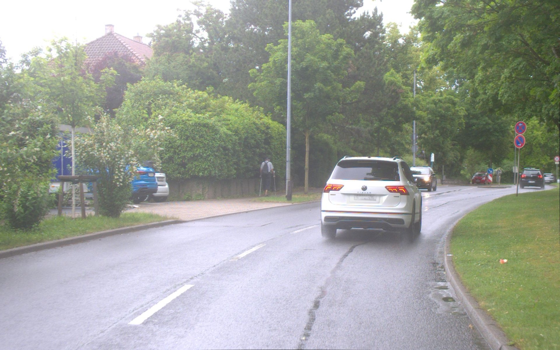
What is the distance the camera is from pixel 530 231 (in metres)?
19.7

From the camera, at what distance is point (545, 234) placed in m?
18.7

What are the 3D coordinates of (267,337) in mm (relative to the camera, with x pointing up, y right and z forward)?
(-1428, -90, 8658)

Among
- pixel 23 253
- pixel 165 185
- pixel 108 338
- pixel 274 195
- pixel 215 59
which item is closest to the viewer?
pixel 108 338

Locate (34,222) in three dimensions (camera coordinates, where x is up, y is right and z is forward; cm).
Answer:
(-97, -463, 1898)

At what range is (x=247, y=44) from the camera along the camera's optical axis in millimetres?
56807

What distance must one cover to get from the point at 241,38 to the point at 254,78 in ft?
25.2

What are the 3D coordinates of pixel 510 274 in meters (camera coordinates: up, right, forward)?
(-1.32, 2.99, 12.87)

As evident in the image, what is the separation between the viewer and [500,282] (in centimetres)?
1198

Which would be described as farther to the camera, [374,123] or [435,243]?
[374,123]

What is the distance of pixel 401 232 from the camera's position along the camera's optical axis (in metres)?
19.0

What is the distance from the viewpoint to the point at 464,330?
9.31 metres

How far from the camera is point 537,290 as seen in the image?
11395 millimetres

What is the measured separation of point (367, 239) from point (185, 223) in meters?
5.74

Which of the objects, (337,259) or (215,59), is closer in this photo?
(337,259)

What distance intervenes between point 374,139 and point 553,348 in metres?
48.4

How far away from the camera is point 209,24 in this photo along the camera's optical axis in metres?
56.8

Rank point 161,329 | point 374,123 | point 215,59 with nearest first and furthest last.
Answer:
point 161,329
point 215,59
point 374,123

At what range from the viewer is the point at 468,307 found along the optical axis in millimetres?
10880

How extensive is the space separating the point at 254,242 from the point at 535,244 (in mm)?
5072

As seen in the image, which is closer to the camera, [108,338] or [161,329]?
[108,338]

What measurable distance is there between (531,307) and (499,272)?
3292 millimetres

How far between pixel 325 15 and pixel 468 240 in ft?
106
